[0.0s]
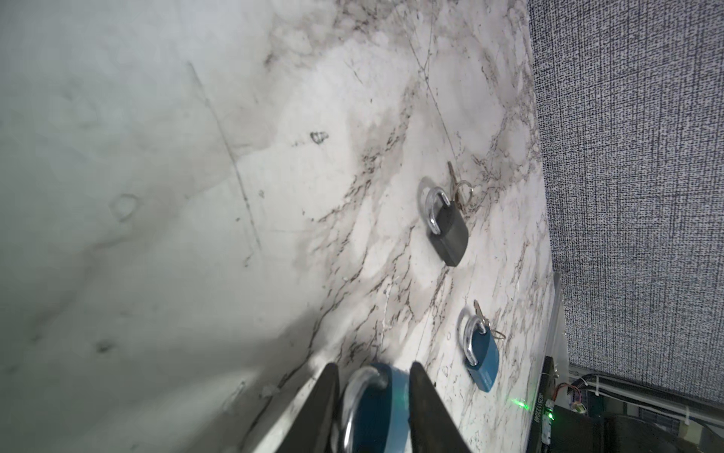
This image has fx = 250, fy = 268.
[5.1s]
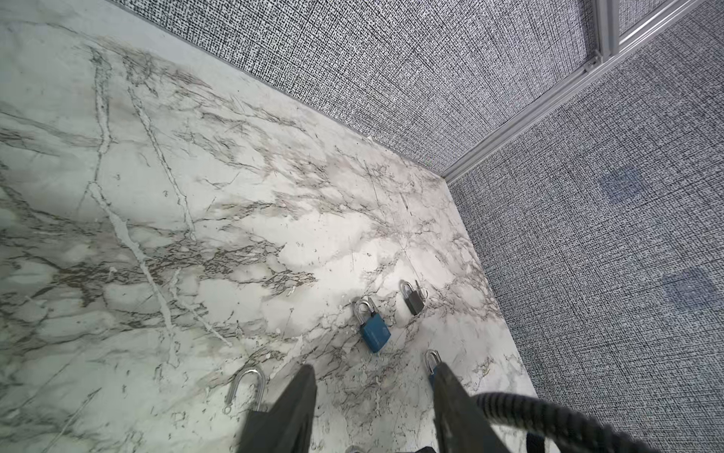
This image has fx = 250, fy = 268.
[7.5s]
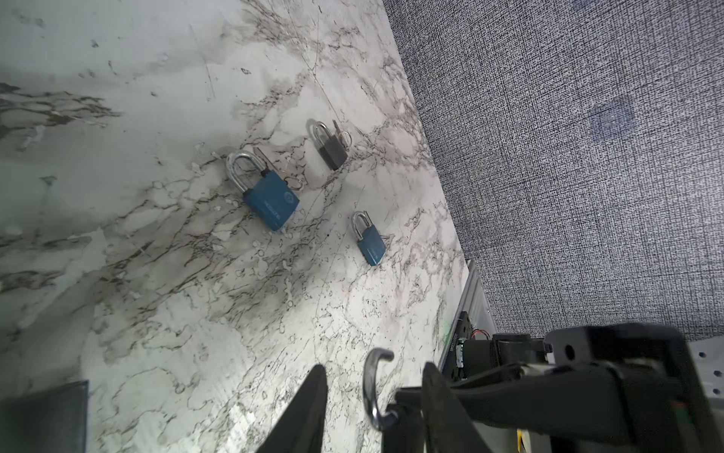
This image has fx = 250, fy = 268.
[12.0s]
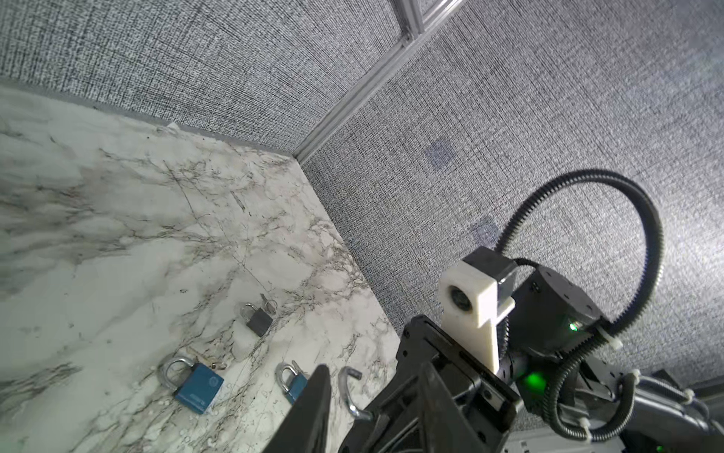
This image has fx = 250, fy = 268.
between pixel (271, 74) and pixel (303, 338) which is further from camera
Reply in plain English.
Pixel (271, 74).
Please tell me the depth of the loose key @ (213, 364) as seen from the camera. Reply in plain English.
It's 315 mm away.
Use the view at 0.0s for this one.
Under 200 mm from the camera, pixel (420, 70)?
yes
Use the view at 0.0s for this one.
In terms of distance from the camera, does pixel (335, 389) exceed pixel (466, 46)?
no
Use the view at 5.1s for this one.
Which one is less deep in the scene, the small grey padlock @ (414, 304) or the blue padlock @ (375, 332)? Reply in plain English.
It looks like the blue padlock is nearer.
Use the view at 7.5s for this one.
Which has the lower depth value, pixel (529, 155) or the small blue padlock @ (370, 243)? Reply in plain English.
It's the small blue padlock @ (370, 243).
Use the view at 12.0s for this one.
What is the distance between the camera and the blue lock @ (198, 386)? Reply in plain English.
Estimated at 282 mm.
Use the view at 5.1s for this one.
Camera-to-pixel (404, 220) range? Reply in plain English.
Estimated at 534 mm.
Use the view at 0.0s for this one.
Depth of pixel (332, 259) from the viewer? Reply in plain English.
Looks like 108 mm.
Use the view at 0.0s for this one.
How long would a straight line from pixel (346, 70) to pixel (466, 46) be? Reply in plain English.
It's about 151 mm.
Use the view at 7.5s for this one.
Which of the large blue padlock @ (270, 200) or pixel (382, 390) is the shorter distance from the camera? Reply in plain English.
The large blue padlock @ (270, 200) is closer to the camera.
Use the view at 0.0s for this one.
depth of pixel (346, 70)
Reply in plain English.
Maybe 116 mm.
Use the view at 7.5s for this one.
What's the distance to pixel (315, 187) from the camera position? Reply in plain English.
275 mm from the camera.
